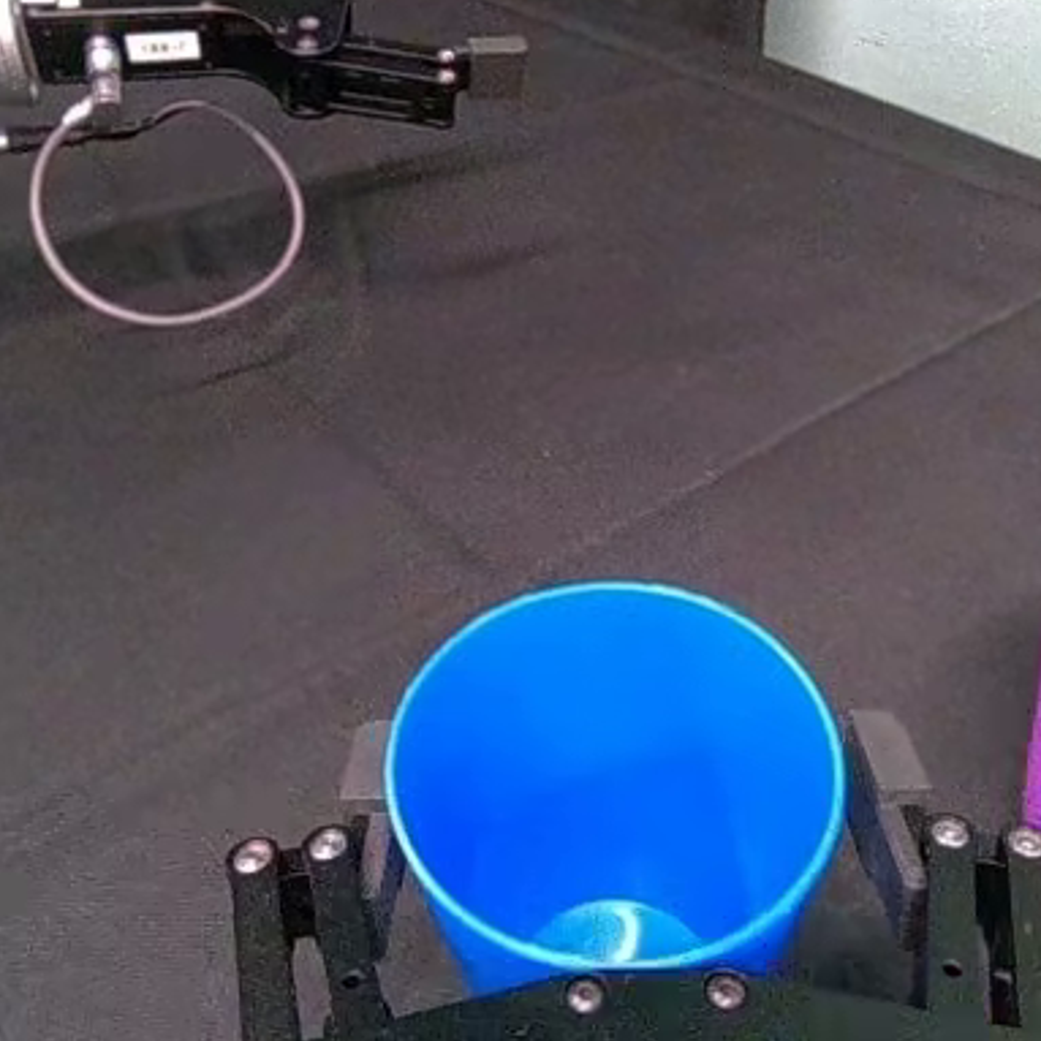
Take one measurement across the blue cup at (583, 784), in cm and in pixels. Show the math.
Actual size ≈ 6.8 cm
Edges: (390, 799), (843, 765)
Apparent size = √((843 - 390)² + (799 - 765)²) = 454 px
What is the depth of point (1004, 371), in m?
0.36
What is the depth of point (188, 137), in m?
0.54
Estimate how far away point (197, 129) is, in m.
0.55
